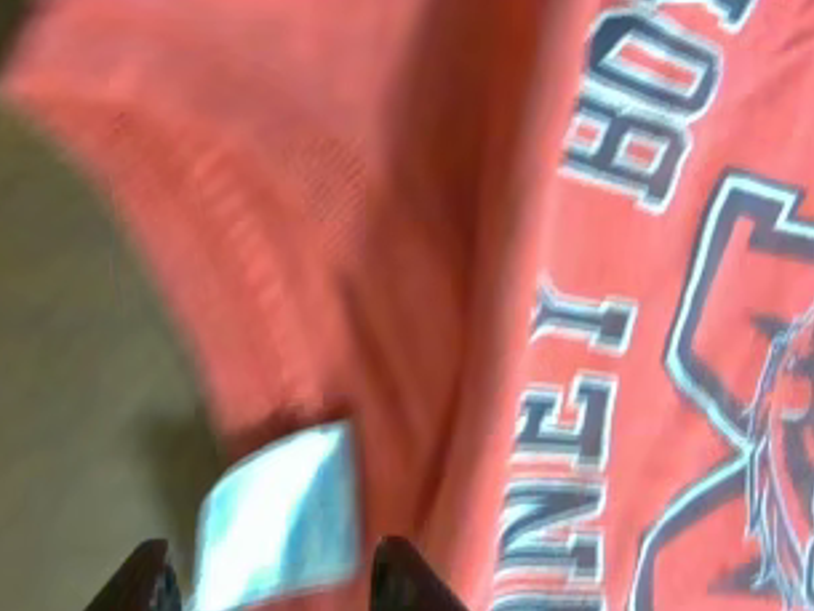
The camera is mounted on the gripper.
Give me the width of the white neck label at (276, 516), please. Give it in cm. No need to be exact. about 3 centimetres
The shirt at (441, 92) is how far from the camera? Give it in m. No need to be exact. about 0.18 metres
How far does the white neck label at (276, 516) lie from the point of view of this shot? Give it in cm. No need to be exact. about 17 centimetres
